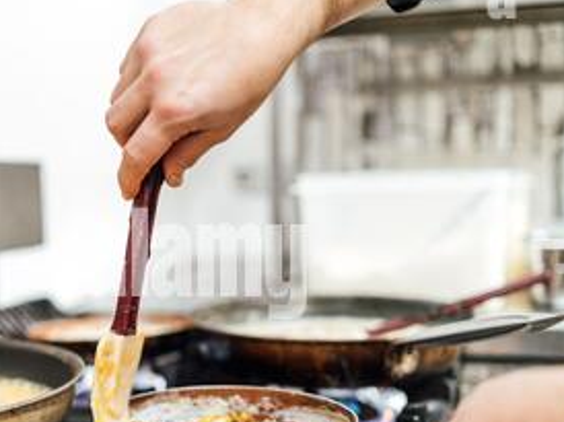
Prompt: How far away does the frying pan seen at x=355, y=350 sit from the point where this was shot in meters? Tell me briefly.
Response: Estimated at 1.17 m.

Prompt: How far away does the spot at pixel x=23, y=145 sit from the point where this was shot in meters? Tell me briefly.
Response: Estimated at 1.74 m.

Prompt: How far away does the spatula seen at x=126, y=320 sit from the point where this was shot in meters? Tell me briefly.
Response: Estimated at 1.00 m.

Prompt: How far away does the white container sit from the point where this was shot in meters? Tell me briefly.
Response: Estimated at 2.12 m.

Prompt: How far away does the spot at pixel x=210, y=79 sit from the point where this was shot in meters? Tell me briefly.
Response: Estimated at 0.92 m.

